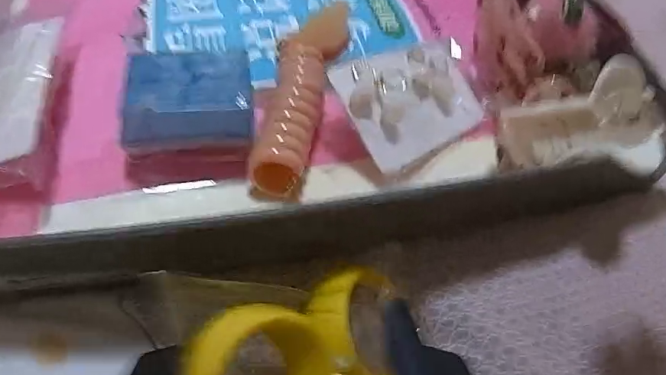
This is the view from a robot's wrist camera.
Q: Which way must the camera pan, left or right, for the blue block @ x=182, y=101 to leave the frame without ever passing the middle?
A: right
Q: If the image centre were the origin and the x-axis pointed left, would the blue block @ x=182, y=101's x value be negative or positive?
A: positive
